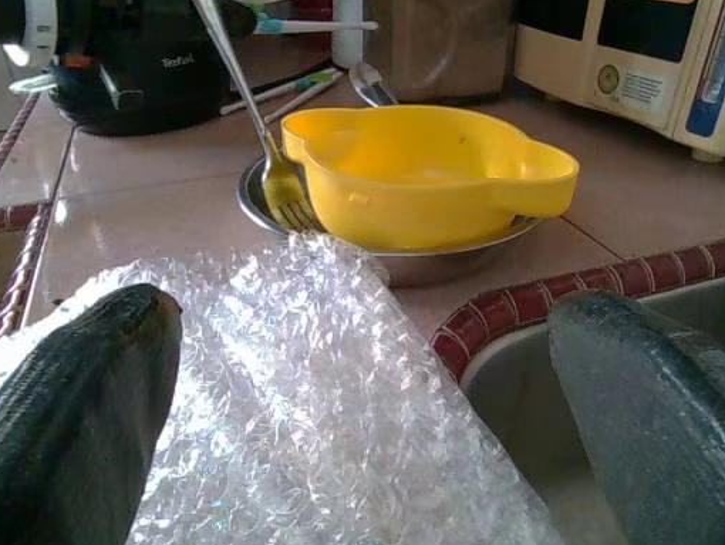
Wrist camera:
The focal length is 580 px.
**When you look at this photo, can you tell me which of the two, the surface at (x=488, y=197) or the surface at (x=66, y=236), is positioned farther away from the camera that took it?**
Of the pair the surface at (x=488, y=197) and the surface at (x=66, y=236), the one farther out is the surface at (x=66, y=236).

**Quick one: depth of the surface at (x=710, y=4)?**
The surface at (x=710, y=4) sits 33.0 centimetres from the camera.

**Give the depth of the surface at (x=563, y=34) relative to the camera.**
The surface at (x=563, y=34) has a depth from the camera of 43.9 centimetres.

**So how far away from us is the surface at (x=468, y=91) in this picture?**
The surface at (x=468, y=91) has a depth from the camera of 49.5 centimetres.

**In this picture, how far from the camera is the surface at (x=395, y=39)?**
Along the camera's viewing axis, the surface at (x=395, y=39) is 47.4 centimetres out.

**Distance, the surface at (x=468, y=91) to the surface at (x=141, y=181)?**
The straight-line distance between the surface at (x=468, y=91) and the surface at (x=141, y=181) is 28.1 centimetres.

**Tell me the distance between the surface at (x=395, y=39) and the surface at (x=563, y=34).**
Measured in 3D, the distance from the surface at (x=395, y=39) to the surface at (x=563, y=34) is 13.1 centimetres.

